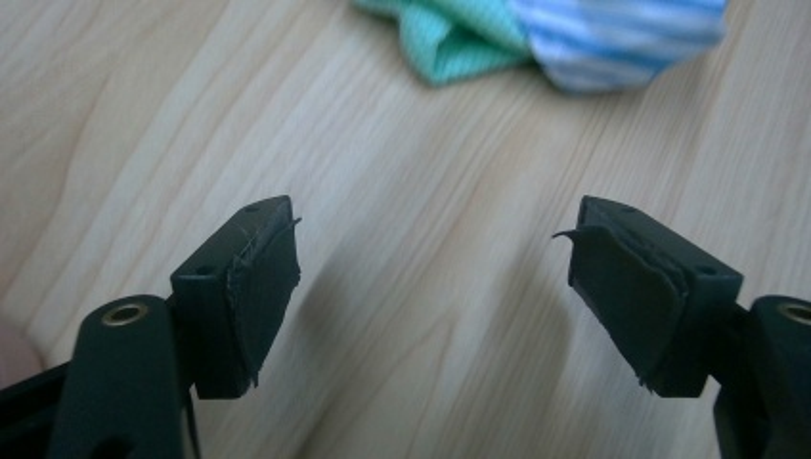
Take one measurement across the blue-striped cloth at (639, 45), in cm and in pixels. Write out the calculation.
Physical span ~ 5.0 cm
Edges: (530, 45), (710, 45)
Span in the image = 710 - 530 = 180 px
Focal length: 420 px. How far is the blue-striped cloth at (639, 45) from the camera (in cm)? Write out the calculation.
Distance = focal length * physical span / span in the image = 420 * 5.0 / 180 = 11.7 cm
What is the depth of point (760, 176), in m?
0.124
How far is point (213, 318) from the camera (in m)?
0.067
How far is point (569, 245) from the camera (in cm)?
11.6
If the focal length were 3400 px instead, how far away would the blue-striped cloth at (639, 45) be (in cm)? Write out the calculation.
Distance = focal length * physical span / span in the image = 3400 * 5.0 / 180 = 94.4 cm
